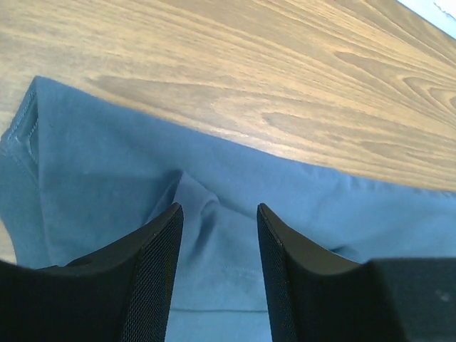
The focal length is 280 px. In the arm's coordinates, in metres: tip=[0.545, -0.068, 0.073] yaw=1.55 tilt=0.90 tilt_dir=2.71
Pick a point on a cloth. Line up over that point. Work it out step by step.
Cloth: at (92, 167)
Spot straight below the gripper: (189, 192)
Gap right in the image ≈ -0.060 m
Gap up in the image ≈ 0.020 m
Image right, in the arm's axes = (cos(yaw), sin(yaw)) = (cos(1.55), sin(1.55)) = (0.021, 1.000)
Image up, in the arm's axes = (-sin(yaw), cos(yaw)) = (-1.000, 0.021)
Move = gap right * image right + gap up * image up = -0.060 * (0.021, 1.000) + 0.020 * (-1.000, 0.021) = (-0.021, -0.060) m
Goal = tip + move = (0.545, -0.068) + (-0.021, -0.060) = (0.524, -0.128) m
Length of the move = sqrt((-0.021)^2 + (-0.060)^2) = 0.064 m
Lined up to begin with (within 0.02 m)? 0.064 >= 0.02, so no
